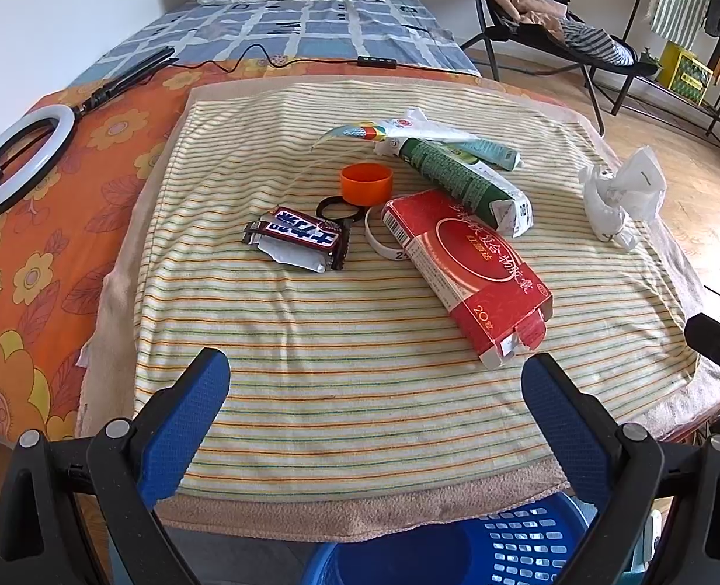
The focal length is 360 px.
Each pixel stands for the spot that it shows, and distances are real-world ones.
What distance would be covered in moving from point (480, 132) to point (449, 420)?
0.35m

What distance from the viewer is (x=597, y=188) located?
0.32 metres

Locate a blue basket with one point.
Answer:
(446, 572)

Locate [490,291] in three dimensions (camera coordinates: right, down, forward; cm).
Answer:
(9.4, 0.0, 25.0)

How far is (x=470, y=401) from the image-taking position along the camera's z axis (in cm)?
23.2

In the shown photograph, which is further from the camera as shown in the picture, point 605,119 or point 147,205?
point 605,119

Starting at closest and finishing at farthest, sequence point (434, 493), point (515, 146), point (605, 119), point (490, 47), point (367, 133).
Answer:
point (434, 493) → point (367, 133) → point (515, 146) → point (490, 47) → point (605, 119)

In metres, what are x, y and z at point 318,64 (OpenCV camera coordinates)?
(-0.074, -0.380, 0.515)

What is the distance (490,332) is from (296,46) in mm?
704

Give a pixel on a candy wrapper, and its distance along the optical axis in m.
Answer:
(298,237), 0.274 m

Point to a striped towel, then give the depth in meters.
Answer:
(347, 351), 0.243 meters

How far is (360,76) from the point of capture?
455mm

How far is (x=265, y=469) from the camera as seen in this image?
196 millimetres

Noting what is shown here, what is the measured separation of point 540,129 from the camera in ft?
1.44

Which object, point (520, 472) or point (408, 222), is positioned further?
point (408, 222)

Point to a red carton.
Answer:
[467,268]

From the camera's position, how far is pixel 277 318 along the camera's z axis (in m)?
0.25

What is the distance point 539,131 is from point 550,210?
0.18 meters

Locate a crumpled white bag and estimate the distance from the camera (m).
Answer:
(619,191), 0.311 m

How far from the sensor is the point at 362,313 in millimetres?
259

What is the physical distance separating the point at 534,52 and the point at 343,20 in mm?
1316

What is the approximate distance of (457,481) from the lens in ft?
0.66

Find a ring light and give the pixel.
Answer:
(18,164)
